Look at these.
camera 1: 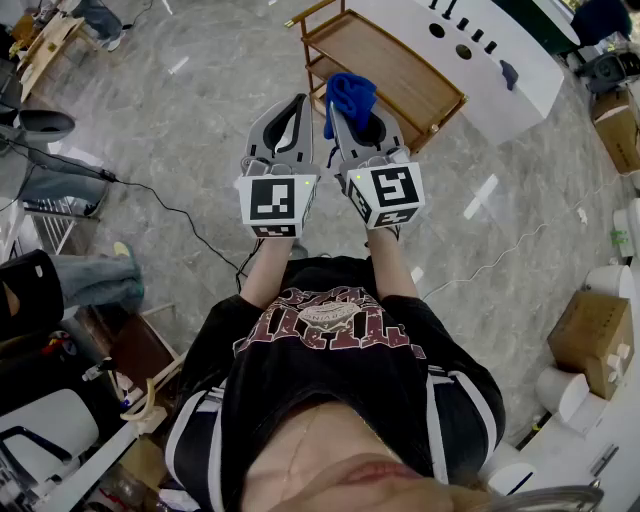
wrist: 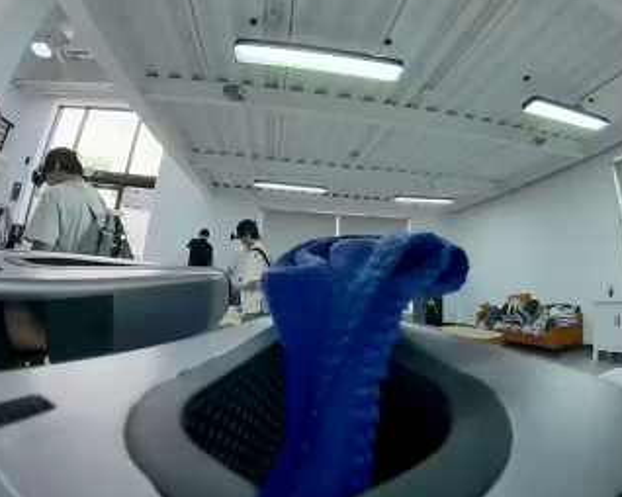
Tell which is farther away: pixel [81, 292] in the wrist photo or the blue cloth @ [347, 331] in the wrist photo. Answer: pixel [81, 292] in the wrist photo
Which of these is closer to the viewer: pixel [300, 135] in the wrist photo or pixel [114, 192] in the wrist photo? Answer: pixel [300, 135] in the wrist photo
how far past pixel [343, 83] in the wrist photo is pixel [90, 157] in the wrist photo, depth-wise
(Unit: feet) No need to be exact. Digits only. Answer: 9
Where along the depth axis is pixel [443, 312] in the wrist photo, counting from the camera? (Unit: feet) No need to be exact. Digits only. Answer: 21
